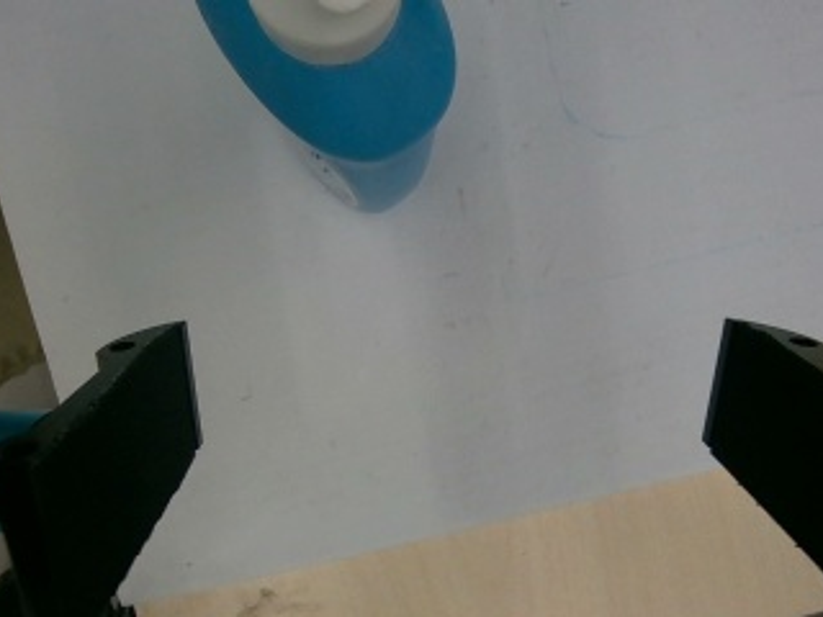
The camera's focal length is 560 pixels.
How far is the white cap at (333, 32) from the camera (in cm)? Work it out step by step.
Actual size ≈ 2.5 cm
Opposite edges: (266, 32), (387, 32)
Size in the image = 387 − 266 = 121 px
Distance from the camera = focal length × actual size ÷ size in the image = 560 × 2.5 ÷ 121 = 11.6 cm
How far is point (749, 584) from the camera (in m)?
0.336
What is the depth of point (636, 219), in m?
0.304
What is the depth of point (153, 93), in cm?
28.9
